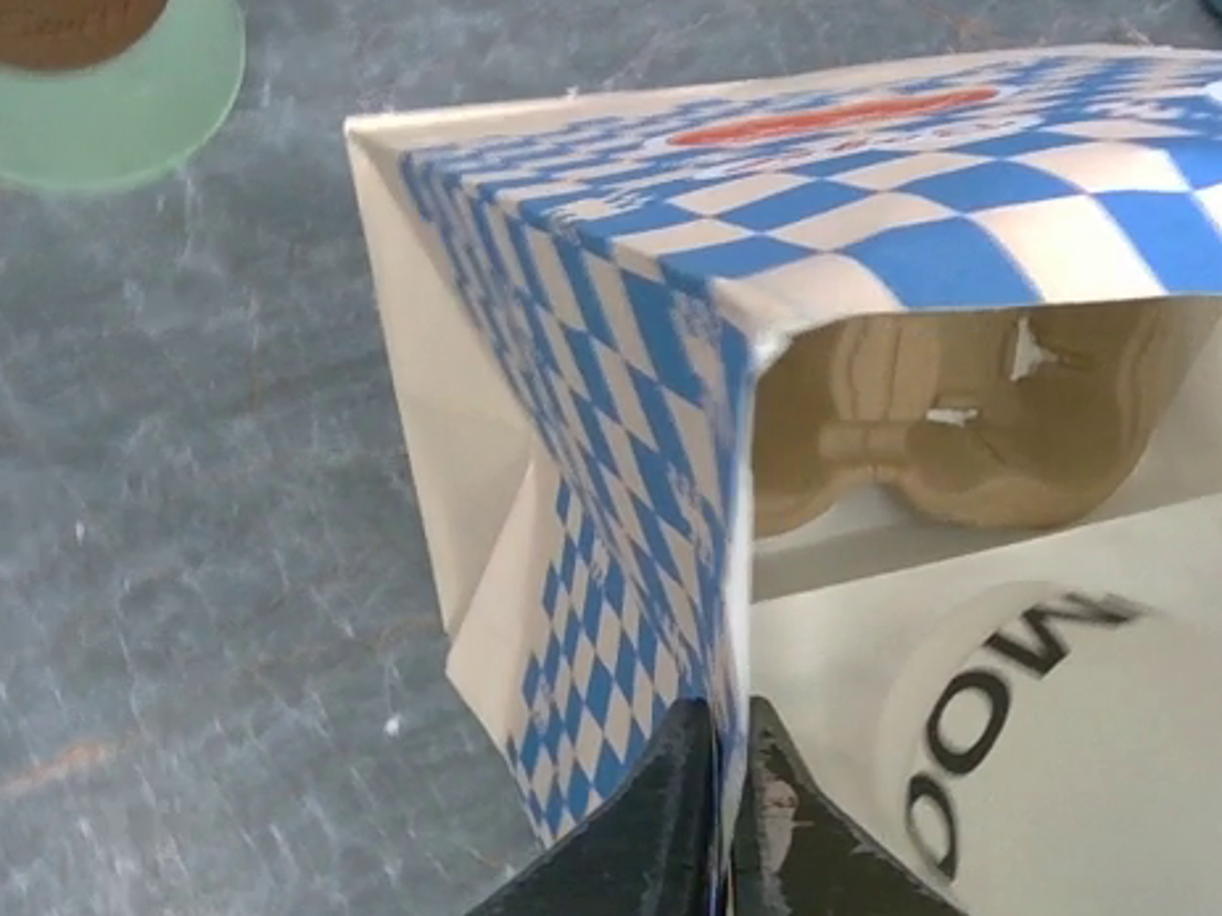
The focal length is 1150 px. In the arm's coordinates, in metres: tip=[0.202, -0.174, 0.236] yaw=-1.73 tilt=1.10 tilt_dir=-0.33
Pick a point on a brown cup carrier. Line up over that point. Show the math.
Brown cup carrier: pixel (59, 14)
Going straight down, the gripper lands at: (502, 776)
Gap right in the image: about -0.122 m
Gap up in the image: about 0.176 m
Image right, in the arm's axes = (cos(yaw), sin(yaw)) = (cos(-1.73), sin(-1.73)) = (-0.159, -0.987)
Image up, in the arm's axes = (-sin(yaw), cos(yaw)) = (0.987, -0.159)
Move = gap right * image right + gap up * image up = -0.122 * (-0.159, -0.987) + 0.176 * (0.987, -0.159) = (0.193, 0.092) m
New position = tip + move = (0.202, -0.174) + (0.193, 0.092) = (0.395, -0.082) m
Distance to move = sqrt(0.193^2 + 0.092^2) = 0.214 m
Lined up before the move (within 0.02 m)? 0.214 >= 0.02, so no
